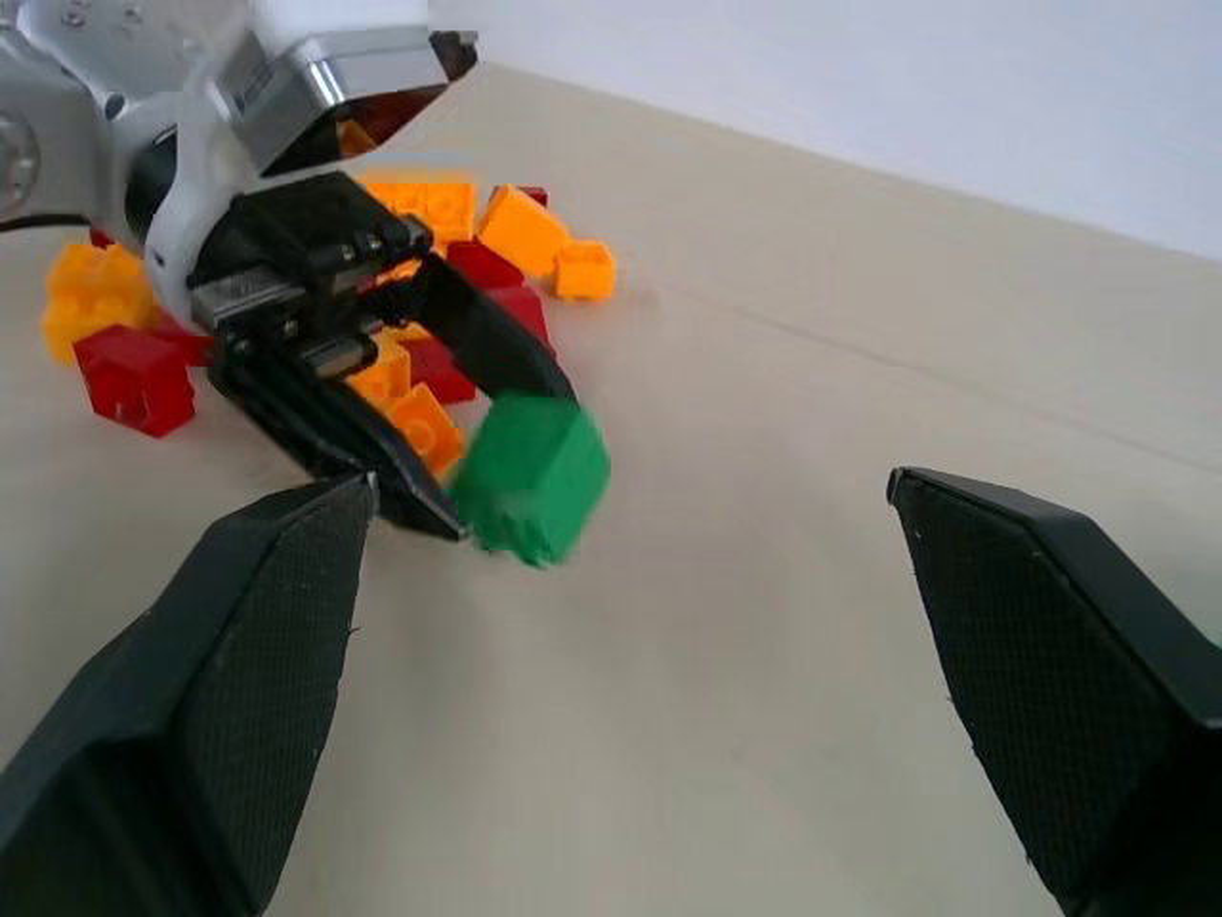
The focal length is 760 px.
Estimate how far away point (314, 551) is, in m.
0.082
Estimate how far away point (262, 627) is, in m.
0.068
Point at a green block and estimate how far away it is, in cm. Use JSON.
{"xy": [527, 486], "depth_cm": 21.0}
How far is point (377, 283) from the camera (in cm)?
23.0
